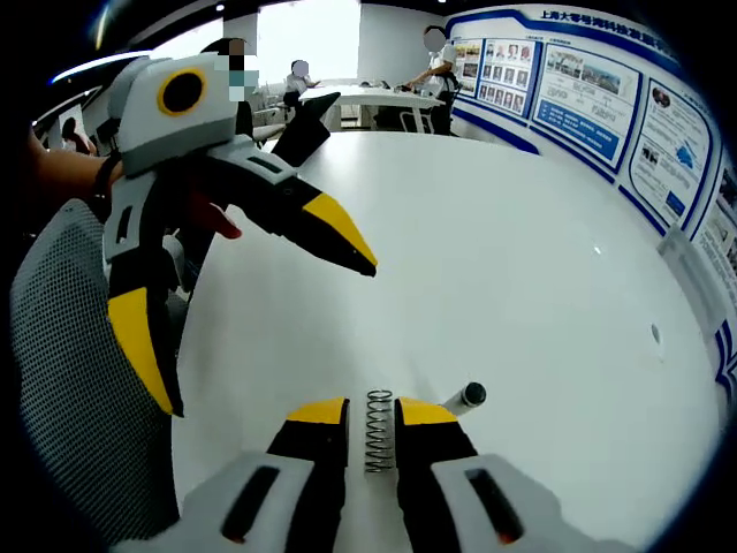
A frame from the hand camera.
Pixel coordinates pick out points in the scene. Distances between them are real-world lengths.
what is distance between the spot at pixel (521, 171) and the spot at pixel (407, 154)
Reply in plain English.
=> The estimated distance from the spot at pixel (407, 154) to the spot at pixel (521, 171) is 29.6cm.
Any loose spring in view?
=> yep
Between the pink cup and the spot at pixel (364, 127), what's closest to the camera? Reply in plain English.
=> This photo doesn't show any pink cup.
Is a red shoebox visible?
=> nope
